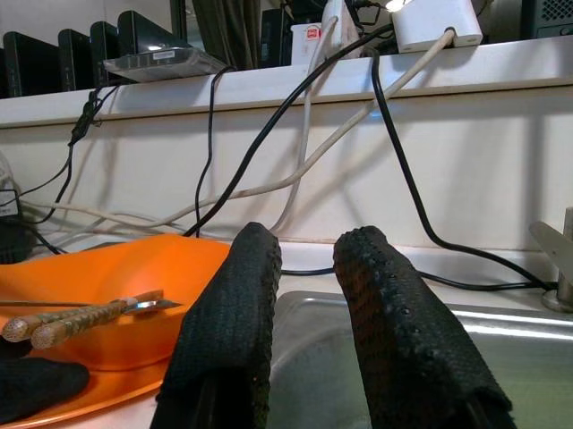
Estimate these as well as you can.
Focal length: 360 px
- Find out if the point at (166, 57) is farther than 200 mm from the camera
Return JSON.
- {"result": true}
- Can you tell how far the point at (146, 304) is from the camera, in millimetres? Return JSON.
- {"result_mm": 222}
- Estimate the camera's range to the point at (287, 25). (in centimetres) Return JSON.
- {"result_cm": 45.2}
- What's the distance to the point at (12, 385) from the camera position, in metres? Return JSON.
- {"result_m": 0.174}
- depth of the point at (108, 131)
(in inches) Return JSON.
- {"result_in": 20.0}
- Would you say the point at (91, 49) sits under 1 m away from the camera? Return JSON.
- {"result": true}
